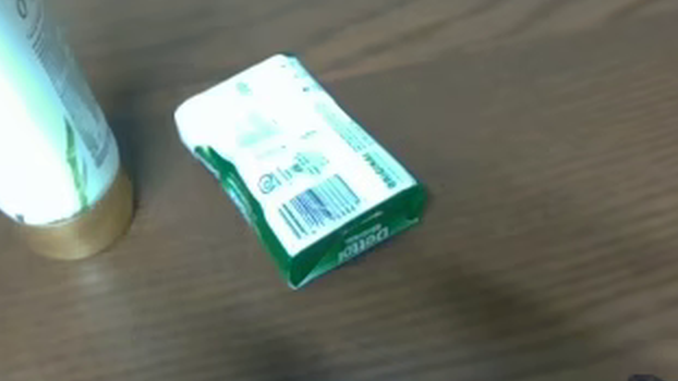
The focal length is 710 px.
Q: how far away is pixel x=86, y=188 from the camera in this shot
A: 237 mm or so.
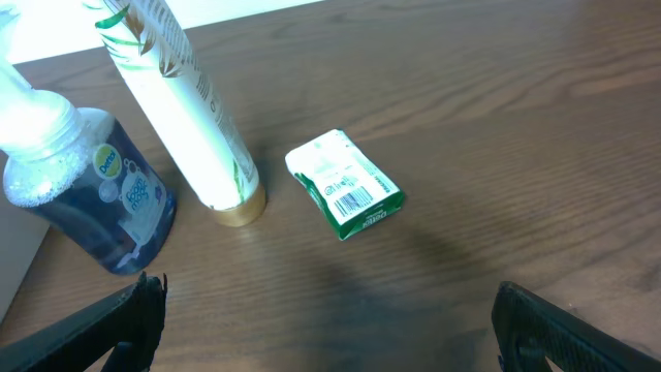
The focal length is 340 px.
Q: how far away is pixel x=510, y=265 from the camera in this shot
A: 218 mm or so.
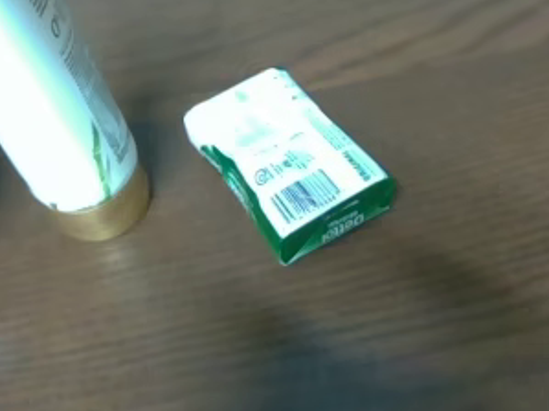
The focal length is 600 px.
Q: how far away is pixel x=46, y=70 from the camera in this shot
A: 199 mm or so.
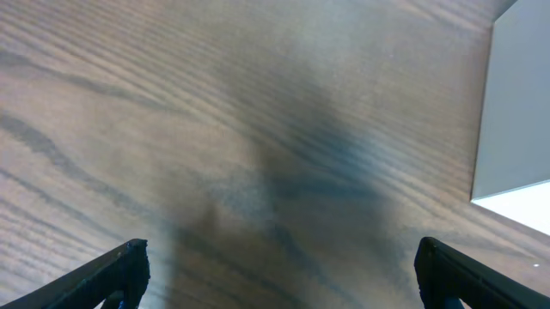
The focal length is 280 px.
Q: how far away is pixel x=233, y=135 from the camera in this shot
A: 189 mm or so.
